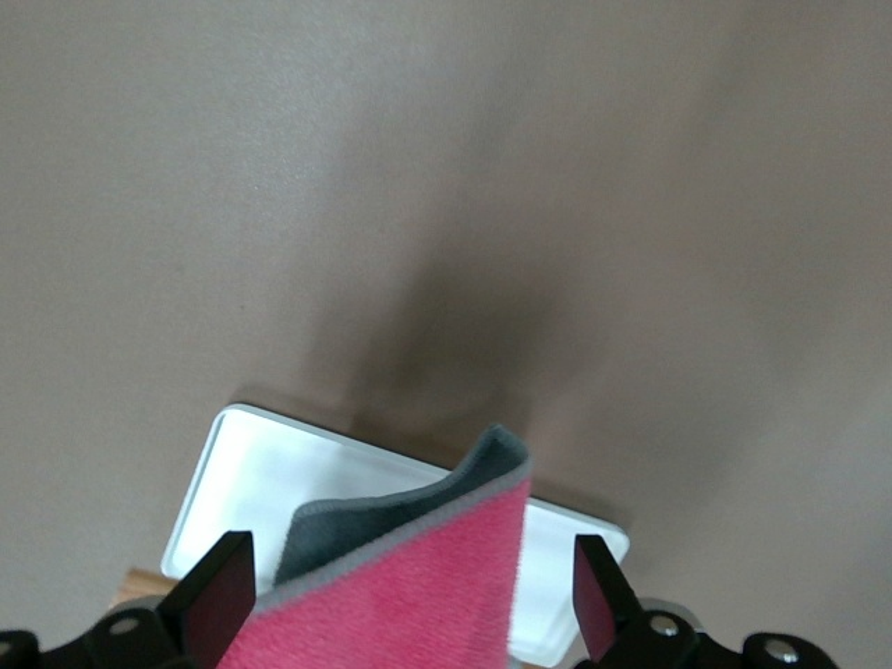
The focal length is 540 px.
Right now, the cloth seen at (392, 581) is 2 cm from the gripper tips.
